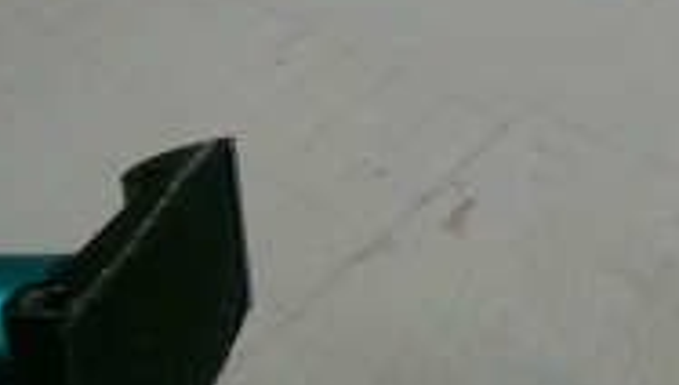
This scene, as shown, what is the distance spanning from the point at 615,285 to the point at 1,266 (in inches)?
4.51

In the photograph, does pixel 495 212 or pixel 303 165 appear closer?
pixel 495 212

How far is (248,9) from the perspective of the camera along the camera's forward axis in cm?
25.8

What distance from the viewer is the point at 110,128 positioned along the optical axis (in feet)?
0.737

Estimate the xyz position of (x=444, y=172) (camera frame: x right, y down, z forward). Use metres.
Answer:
(0.026, -0.005, 0.188)

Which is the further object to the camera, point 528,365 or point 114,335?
point 528,365

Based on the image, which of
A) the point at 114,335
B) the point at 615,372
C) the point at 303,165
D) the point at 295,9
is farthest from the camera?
the point at 295,9

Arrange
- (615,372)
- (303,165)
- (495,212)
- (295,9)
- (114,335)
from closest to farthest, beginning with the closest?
(114,335) → (615,372) → (495,212) → (303,165) → (295,9)

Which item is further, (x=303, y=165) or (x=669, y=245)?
(x=303, y=165)

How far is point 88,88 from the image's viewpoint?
0.241m

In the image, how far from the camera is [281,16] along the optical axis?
0.825 ft

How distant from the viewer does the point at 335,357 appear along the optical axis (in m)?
0.158

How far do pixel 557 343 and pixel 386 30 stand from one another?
12.0 centimetres

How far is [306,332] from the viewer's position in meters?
0.164

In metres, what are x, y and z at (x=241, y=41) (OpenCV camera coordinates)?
(-0.029, -0.046, 0.245)

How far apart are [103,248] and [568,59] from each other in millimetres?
161

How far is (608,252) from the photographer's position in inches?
6.31

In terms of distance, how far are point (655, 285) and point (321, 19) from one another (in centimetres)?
13.7

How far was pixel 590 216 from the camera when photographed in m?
0.168

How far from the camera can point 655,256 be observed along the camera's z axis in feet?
0.515

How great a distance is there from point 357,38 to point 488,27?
0.128 ft

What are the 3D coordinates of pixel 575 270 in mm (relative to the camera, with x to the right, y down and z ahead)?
(49, 16, 159)

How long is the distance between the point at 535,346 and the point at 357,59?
0.109 metres
